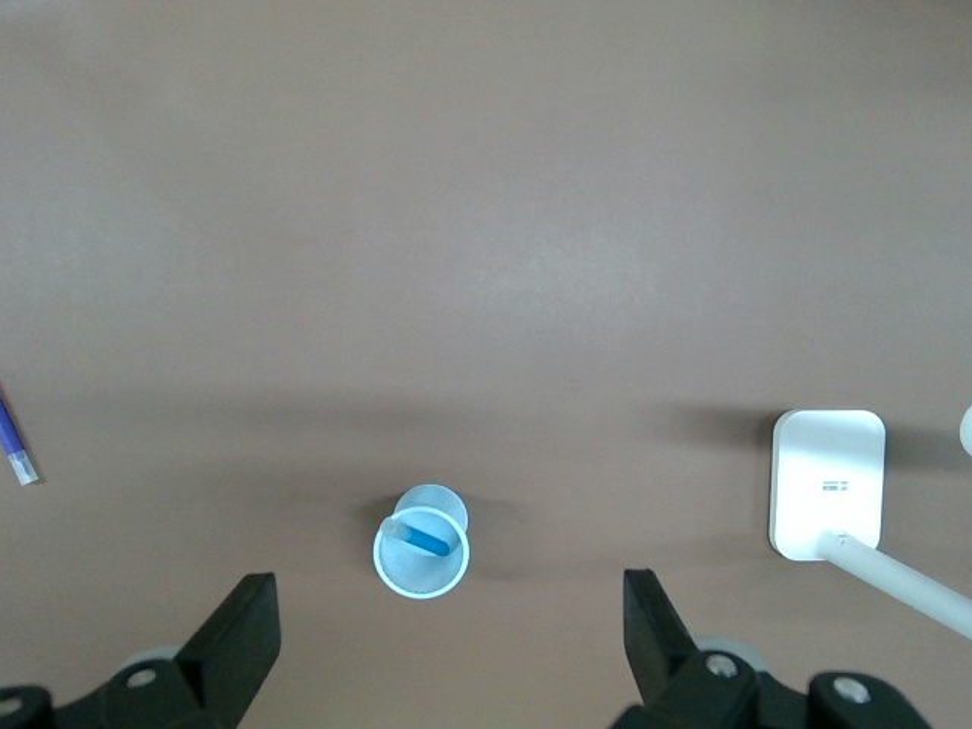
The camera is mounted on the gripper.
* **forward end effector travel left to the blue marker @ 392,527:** 39.1 cm.
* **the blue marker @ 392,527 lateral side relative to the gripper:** Left.
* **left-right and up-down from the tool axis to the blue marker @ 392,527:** 7.9 cm left, 14.2 cm down.
